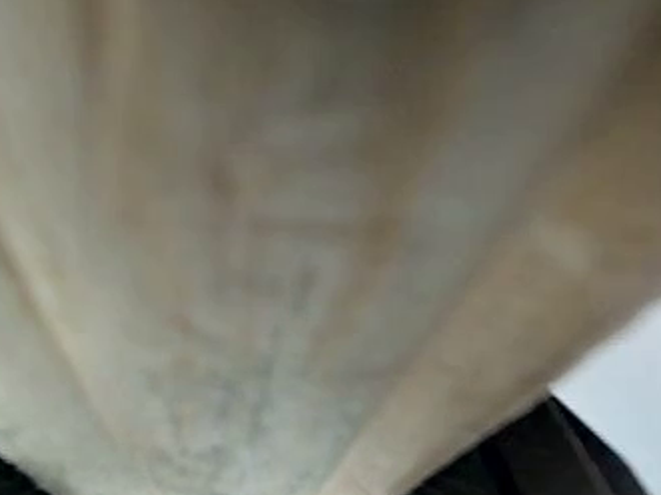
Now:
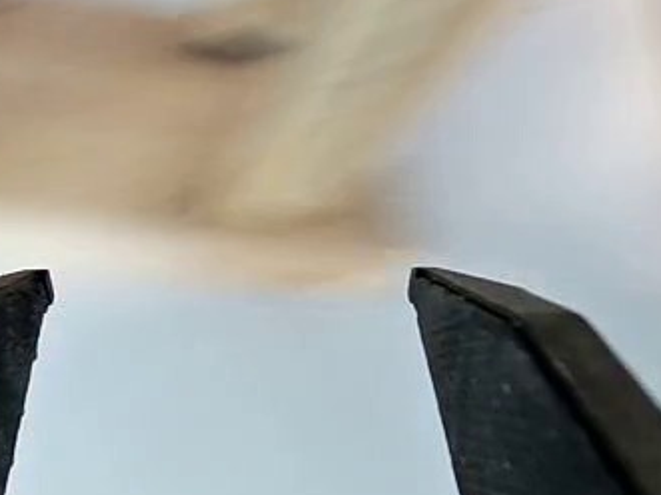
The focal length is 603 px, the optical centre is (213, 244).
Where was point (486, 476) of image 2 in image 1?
on the gripper
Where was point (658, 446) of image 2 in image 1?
on the gripper
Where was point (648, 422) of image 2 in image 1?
on the gripper
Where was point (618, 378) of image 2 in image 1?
on the gripper
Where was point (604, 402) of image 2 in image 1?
on the gripper
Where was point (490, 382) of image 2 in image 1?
on the gripper
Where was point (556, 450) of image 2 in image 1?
on the gripper
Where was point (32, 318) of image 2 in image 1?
on the gripper
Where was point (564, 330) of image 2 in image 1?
on the gripper
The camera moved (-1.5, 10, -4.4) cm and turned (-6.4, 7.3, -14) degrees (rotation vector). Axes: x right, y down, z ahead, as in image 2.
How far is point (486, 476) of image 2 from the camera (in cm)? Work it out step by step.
Match in image 1: it moves with the camera, so can't triangulate
Depth by eye: about 7.6 cm
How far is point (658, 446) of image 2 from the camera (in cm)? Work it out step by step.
Match in image 1: it moves with the camera, so can't triangulate
Depth by eye: about 5.7 cm
